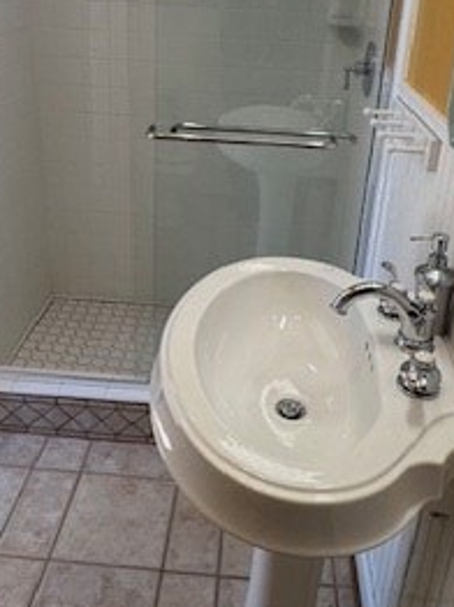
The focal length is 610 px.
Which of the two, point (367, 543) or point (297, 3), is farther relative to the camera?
point (297, 3)

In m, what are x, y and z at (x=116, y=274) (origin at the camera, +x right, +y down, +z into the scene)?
(-0.47, -0.15, 2.60)

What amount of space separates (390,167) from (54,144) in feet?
4.71

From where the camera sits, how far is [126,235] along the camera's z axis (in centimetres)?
251

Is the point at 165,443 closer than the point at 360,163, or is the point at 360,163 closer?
the point at 165,443

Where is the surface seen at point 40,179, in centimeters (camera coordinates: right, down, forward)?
(-76, -52, 241)

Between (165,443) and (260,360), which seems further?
(260,360)

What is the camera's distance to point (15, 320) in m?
2.31

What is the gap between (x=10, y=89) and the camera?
6.74 ft

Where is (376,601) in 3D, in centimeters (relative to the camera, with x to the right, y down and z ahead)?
(34, 65, 153)

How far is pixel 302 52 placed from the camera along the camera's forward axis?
2.04m

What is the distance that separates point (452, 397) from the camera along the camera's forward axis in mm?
944

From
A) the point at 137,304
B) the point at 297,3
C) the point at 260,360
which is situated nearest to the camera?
the point at 260,360

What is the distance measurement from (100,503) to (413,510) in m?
1.20

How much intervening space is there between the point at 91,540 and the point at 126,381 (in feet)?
1.64

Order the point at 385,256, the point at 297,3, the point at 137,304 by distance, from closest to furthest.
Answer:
the point at 385,256, the point at 297,3, the point at 137,304

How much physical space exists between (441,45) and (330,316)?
59 centimetres

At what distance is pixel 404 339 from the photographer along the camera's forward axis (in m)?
0.98

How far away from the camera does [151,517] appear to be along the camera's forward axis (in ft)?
5.99

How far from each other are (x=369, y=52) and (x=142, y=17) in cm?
89

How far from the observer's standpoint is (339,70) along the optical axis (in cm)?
194

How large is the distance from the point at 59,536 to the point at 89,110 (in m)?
1.47

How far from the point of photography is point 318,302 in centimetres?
127
